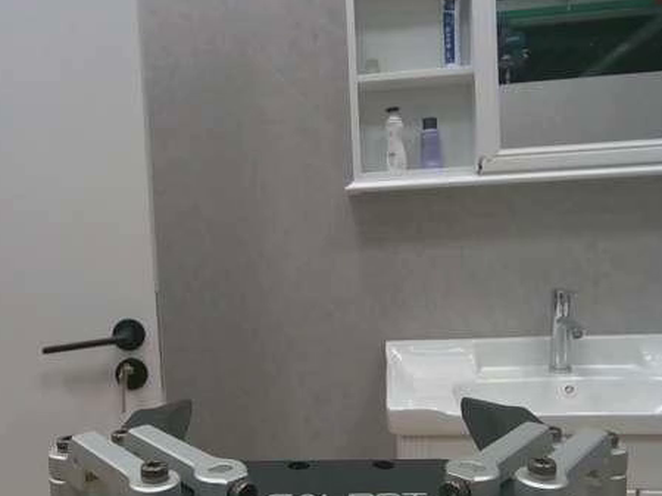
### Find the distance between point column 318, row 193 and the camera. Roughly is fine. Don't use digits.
Sixty-eight centimetres

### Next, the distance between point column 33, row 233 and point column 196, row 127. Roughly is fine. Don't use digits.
Twenty-three centimetres

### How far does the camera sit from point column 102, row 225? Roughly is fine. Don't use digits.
Sixty-nine centimetres

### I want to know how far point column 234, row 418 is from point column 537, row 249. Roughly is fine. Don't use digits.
Forty-one centimetres

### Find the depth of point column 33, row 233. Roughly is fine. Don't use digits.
Sixty-seven centimetres

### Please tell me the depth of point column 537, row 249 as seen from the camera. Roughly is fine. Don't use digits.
Sixty-seven centimetres

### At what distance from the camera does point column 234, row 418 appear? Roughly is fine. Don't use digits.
Seventy centimetres

